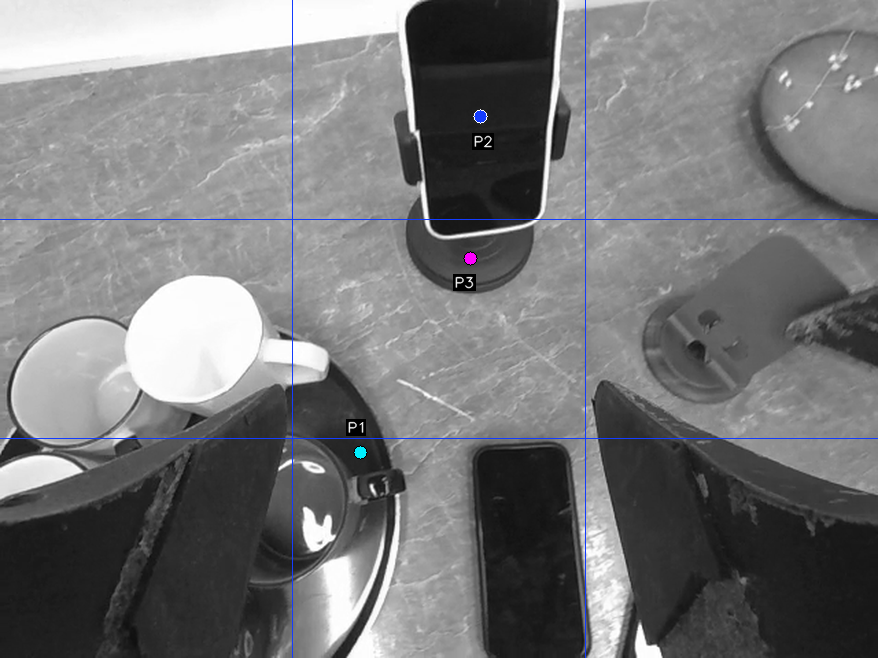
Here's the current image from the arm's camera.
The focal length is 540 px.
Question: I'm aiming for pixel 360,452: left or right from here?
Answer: left

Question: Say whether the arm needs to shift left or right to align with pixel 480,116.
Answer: right

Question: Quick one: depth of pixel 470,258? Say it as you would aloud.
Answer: eighteen inches

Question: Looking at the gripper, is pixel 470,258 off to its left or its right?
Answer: right

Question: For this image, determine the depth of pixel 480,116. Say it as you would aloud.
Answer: eleven inches

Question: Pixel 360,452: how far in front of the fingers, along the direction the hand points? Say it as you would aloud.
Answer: four inches

